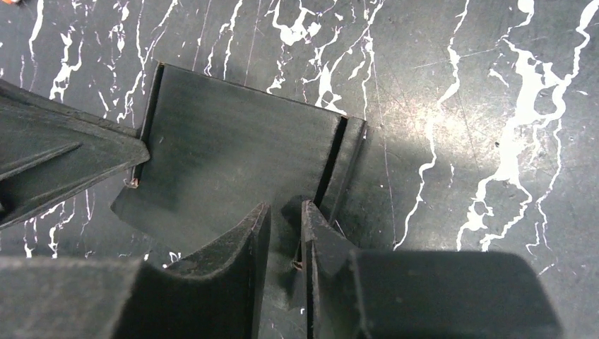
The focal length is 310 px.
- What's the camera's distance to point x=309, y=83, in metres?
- around 0.180 m
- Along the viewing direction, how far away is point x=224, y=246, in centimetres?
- around 9.1 cm
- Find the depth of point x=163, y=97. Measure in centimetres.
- around 18.8 cm
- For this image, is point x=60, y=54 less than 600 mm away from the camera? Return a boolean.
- true
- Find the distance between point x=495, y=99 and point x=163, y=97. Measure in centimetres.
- around 18.5 cm
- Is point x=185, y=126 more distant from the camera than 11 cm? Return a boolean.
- true
